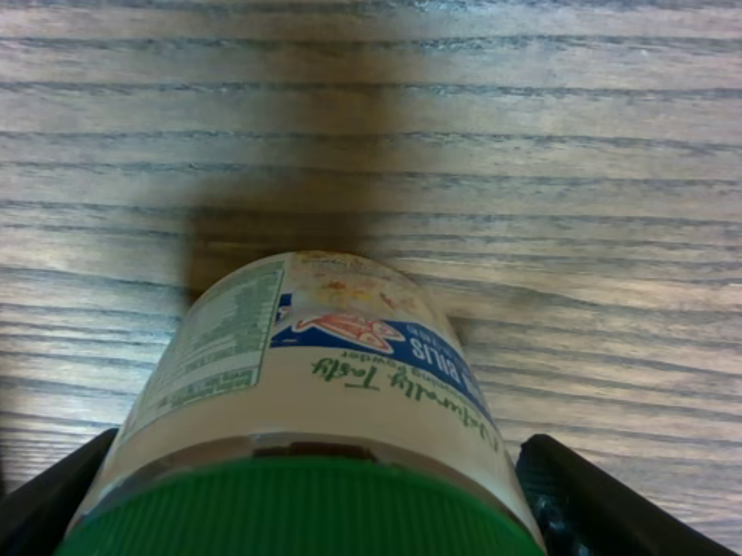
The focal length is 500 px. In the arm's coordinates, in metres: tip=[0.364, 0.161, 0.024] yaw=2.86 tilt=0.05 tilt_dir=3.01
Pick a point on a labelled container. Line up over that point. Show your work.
Labelled container: pixel (309, 423)
Where the gripper would land: (335, 369)
Offset right in the picture ≈ -0.005 m
Offset up in the picture ≈ 0.030 m (measured parallel to the ground, though from here the point appears below the landing spot)
Picture right, in the arm's axes = (cos(yaw), sin(yaw)) = (cos(2.86), sin(2.86)) = (-0.961, 0.278)
Picture up, in the arm's axes = (-sin(yaw), cos(yaw)) = (-0.278, -0.961)
Move = offset right × picture right + offset up × picture up = -0.005 × (-0.961, 0.278) + 0.030 × (-0.278, -0.961) = (-0.004, -0.030) m
Target = tip + move = (0.364, 0.161) + (-0.004, -0.030) = (0.360, 0.131) m
Length of the move = √((-0.004)² + (-0.030)²) = 0.030 m
Lined up before the move (within 0.02 m)? 0.030 ≥ 0.02, so no
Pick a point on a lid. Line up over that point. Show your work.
Lid: pixel (286, 507)
Where the gripper would land: (335, 369)
Offset right in the picture ≈ -0.008 m
Offset up in the picture ≈ 0.027 m (measured parallel to the ground, though from here the point appears below the landing spot)
Picture right, in the arm's axes = (cos(yaw), sin(yaw)) = (cos(2.86), sin(2.86)) = (-0.961, 0.278)
Picture up, in the arm's axes = (-sin(yaw), cos(yaw)) = (-0.278, -0.961)
Move = offset right × picture right + offset up × picture up = -0.008 × (-0.961, 0.278) + 0.027 × (-0.278, -0.961) = (0.000, -0.028) m
Target = tip + move = (0.364, 0.161) + (0.000, -0.028) = (0.364, 0.133) m
Length of the move = √(0.000² + (-0.028)²) = 0.028 m
Lined up before the move (within 0.02 m)? 0.028 ≥ 0.02, so no
